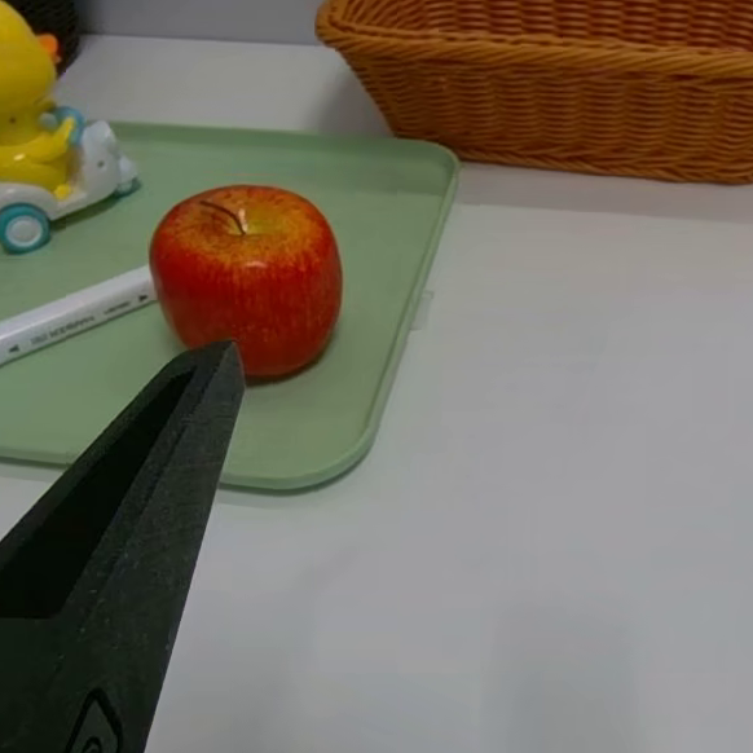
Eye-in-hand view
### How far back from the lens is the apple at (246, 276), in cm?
32.3 cm

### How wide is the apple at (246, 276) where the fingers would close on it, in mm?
74 mm

